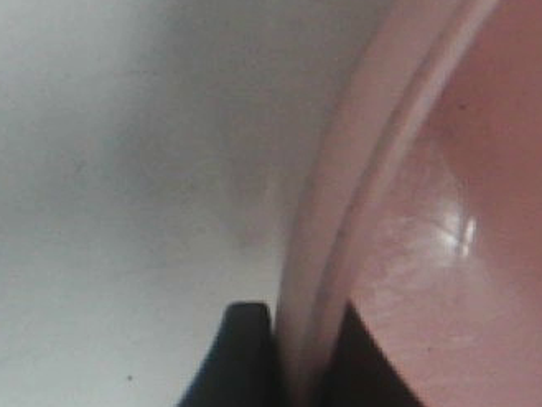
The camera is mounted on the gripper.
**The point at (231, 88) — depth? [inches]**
Approx. 5.1 in.

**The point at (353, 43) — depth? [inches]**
Approx. 5.2 in.

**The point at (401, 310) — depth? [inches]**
Approx. 5.1 in.

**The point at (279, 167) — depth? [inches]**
Approx. 5.4 in.

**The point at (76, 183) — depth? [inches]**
Approx. 5.1 in.

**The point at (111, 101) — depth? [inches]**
Approx. 4.9 in.

